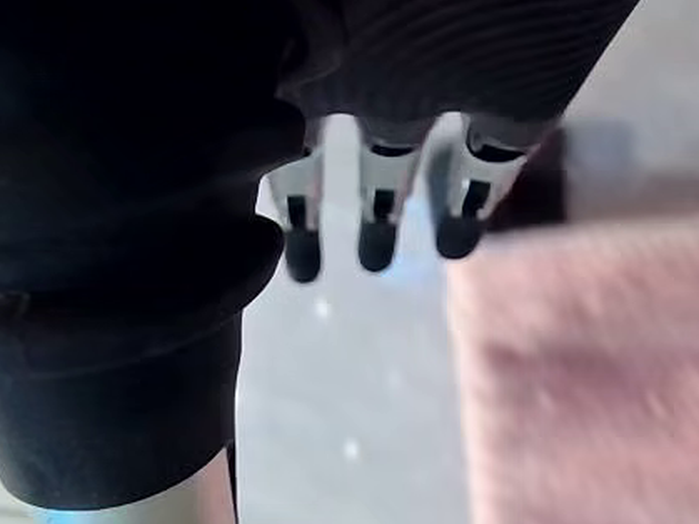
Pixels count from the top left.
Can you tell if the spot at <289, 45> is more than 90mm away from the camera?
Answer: No
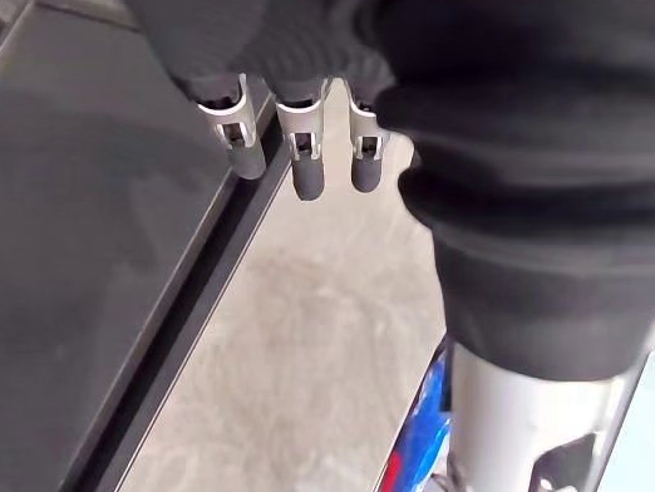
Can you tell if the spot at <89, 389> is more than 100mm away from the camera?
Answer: Yes
